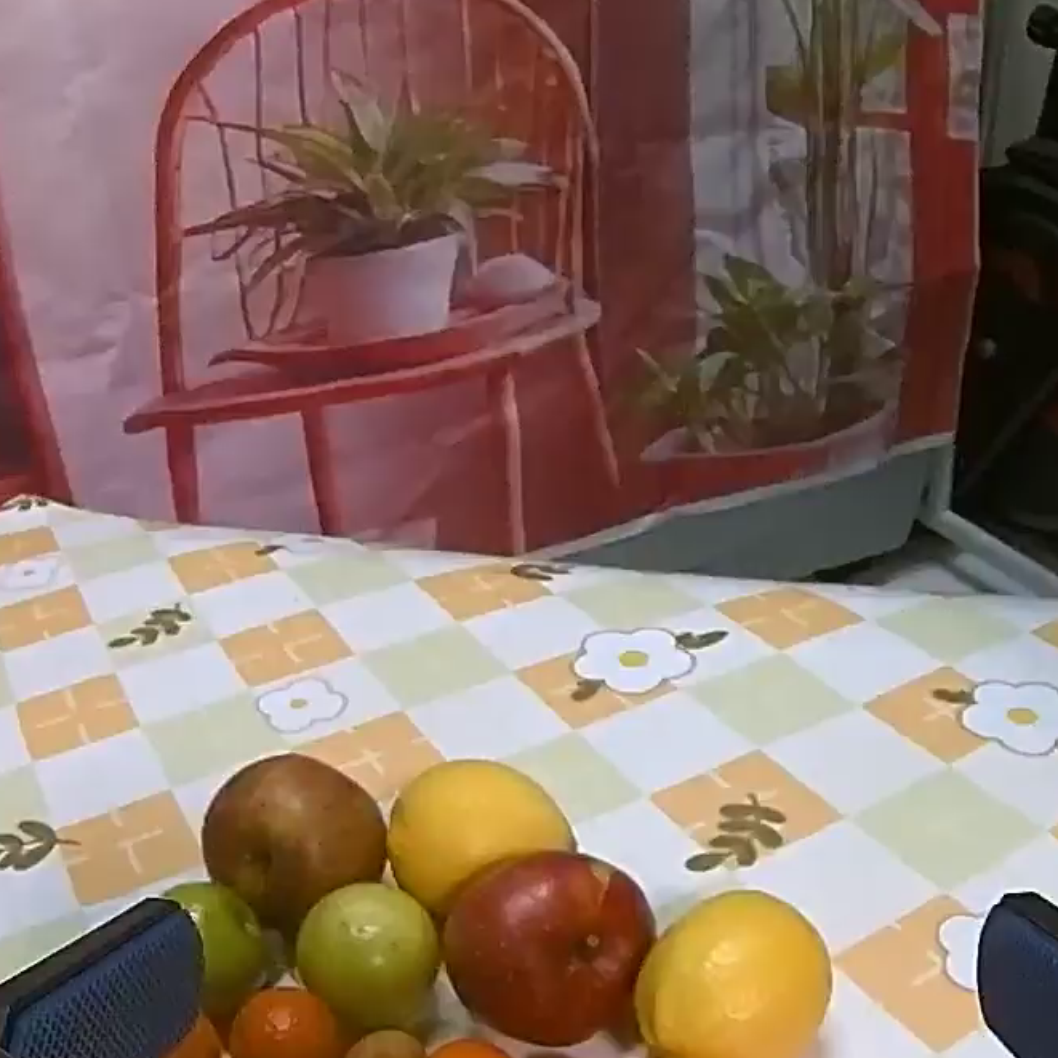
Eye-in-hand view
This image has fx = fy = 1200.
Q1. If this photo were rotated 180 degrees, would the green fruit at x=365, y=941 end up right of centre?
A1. yes

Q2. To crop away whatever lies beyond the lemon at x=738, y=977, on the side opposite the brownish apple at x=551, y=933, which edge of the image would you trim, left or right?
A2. right

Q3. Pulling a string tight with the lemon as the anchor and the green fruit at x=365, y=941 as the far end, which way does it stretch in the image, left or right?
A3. left

